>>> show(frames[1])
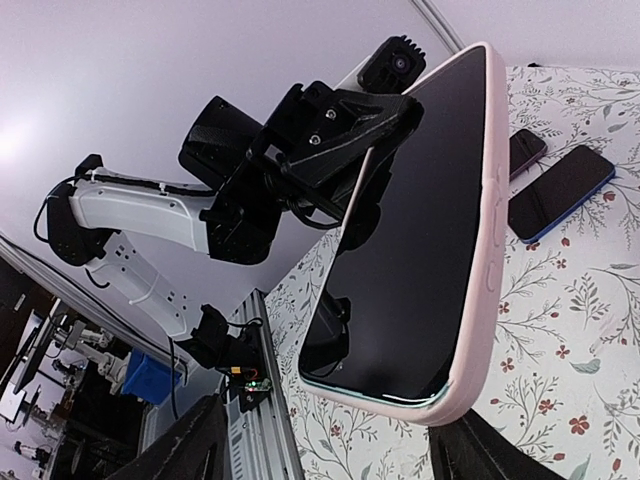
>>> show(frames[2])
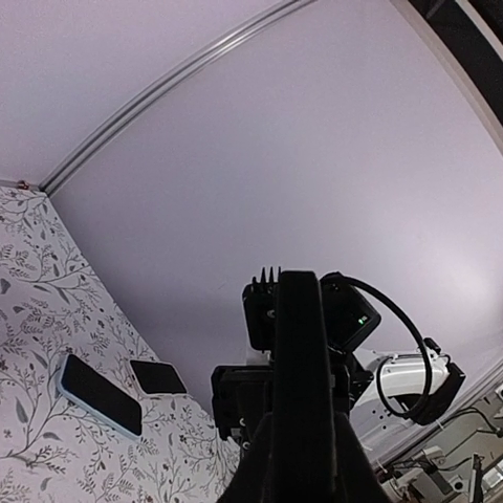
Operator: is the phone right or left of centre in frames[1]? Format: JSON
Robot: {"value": "right"}
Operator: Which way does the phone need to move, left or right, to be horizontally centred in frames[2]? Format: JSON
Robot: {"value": "right"}
